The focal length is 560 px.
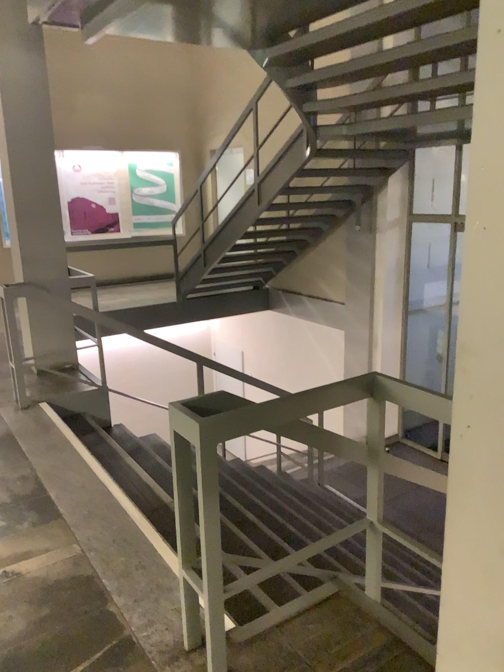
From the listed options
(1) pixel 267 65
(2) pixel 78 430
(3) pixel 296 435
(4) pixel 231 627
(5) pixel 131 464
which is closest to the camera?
(3) pixel 296 435

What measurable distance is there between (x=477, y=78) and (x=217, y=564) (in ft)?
4.81

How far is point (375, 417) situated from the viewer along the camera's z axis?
1.95 m

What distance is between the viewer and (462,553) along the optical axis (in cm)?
122

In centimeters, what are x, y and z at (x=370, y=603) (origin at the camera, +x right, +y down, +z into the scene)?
(43, 100, 202)

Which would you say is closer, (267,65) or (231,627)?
(231,627)

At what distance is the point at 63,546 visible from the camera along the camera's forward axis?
2.47 metres

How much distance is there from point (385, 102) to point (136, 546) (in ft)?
11.3

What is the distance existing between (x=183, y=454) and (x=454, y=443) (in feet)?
2.86

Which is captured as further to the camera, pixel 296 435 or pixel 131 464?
pixel 131 464

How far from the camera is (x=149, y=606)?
2105 mm

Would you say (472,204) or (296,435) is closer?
(472,204)

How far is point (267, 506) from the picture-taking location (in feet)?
12.8

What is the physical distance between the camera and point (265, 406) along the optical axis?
5.67ft

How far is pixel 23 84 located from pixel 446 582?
15.4 ft

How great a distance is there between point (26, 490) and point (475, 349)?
261 centimetres

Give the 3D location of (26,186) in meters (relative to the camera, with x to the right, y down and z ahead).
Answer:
(-1.83, -1.16, 4.53)

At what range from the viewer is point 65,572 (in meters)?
2.30

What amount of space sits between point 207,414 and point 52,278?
3.43 m

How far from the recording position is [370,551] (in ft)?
6.41

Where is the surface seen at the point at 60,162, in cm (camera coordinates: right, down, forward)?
(-160, -139, 468)

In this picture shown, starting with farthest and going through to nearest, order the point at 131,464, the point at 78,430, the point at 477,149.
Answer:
the point at 78,430
the point at 131,464
the point at 477,149

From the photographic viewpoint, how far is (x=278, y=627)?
2.01 meters
